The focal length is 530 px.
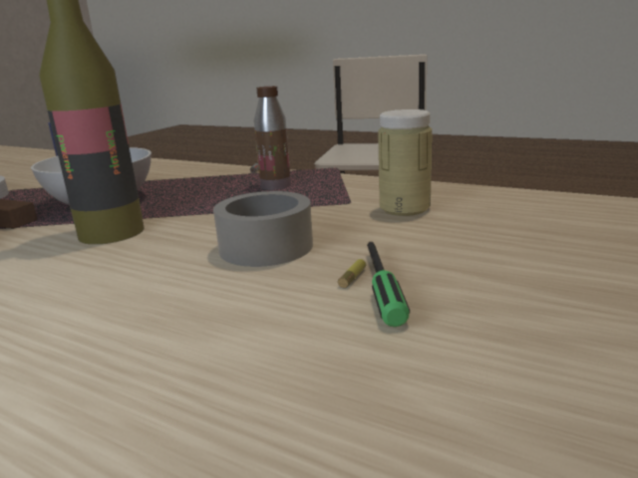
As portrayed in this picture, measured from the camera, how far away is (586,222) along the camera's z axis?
0.580 metres

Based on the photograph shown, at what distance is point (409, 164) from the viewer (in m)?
0.607

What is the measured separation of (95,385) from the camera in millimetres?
350

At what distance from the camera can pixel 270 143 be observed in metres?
0.754

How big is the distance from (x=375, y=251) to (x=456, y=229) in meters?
0.131

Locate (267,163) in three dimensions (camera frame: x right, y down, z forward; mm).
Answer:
(-74, -109, 765)

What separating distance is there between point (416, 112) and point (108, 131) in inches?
13.62

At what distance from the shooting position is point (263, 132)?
750 mm

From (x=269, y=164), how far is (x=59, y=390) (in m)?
0.477

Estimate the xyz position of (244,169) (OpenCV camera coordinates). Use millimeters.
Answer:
(-128, -120, 914)

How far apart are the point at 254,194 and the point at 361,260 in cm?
16.0

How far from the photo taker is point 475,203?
2.181 ft

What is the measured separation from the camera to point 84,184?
1.898 ft

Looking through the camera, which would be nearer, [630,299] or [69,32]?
[630,299]

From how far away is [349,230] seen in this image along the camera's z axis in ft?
1.967

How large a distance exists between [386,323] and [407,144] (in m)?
0.271

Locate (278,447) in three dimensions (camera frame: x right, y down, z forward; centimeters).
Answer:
(-2.2, 11.3, 28.7)

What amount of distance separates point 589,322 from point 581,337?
24 millimetres

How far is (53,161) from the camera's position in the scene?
77.7 centimetres
